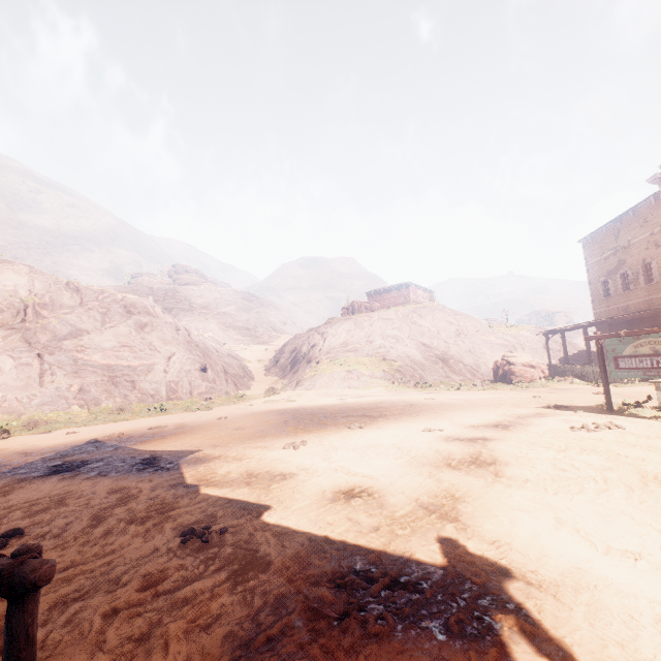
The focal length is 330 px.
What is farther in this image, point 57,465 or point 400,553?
point 57,465

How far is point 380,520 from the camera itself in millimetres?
3951

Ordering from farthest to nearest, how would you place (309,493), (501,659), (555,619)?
(309,493) > (555,619) > (501,659)

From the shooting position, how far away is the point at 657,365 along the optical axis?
27.7ft

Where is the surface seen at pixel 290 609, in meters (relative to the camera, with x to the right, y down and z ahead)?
(-0.31, 2.16, 2.55)

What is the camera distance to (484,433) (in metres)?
7.76

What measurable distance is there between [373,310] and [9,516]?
36.8m

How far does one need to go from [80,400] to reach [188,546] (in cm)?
2117

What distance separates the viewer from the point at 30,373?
19531mm

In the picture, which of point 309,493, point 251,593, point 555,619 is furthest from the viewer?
point 309,493

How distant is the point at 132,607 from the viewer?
8.89 ft

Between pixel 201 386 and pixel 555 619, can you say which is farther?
pixel 201 386

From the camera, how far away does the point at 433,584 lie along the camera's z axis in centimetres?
275

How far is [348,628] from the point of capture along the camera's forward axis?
7.66 feet

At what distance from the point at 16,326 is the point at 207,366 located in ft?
41.4

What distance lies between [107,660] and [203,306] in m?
63.1

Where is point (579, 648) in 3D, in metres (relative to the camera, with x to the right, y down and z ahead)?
(1.54, 1.96, 2.04)

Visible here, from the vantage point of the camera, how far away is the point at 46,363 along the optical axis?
20469mm

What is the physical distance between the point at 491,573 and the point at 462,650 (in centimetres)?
91

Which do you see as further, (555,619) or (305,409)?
(305,409)

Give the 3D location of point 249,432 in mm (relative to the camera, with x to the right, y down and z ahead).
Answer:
(-2643, 3316, 10773)

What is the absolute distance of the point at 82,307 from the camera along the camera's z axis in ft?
86.2

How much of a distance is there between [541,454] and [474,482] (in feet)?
4.98
